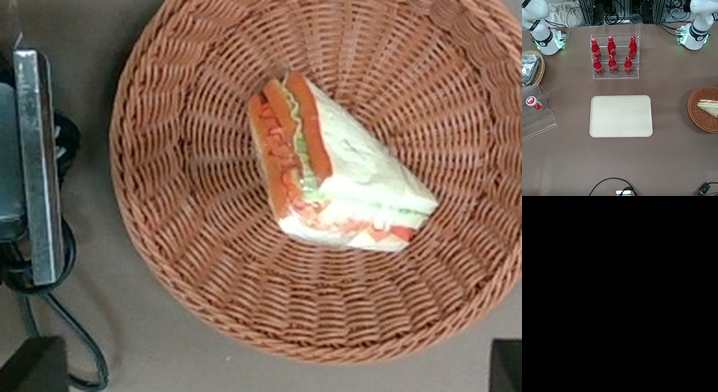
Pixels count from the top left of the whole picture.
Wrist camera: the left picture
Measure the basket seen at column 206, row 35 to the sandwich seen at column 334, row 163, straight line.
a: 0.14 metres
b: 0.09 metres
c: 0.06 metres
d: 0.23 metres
a
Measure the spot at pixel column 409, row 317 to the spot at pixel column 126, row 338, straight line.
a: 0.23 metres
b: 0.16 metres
a
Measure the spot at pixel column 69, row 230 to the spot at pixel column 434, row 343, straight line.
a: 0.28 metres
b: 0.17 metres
a
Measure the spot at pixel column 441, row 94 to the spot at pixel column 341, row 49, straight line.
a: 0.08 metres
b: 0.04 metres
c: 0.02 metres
a
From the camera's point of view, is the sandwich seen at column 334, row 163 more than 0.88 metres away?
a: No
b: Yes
a
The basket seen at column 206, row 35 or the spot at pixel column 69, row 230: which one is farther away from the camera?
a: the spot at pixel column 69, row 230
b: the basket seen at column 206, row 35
a
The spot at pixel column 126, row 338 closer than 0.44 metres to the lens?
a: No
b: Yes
a
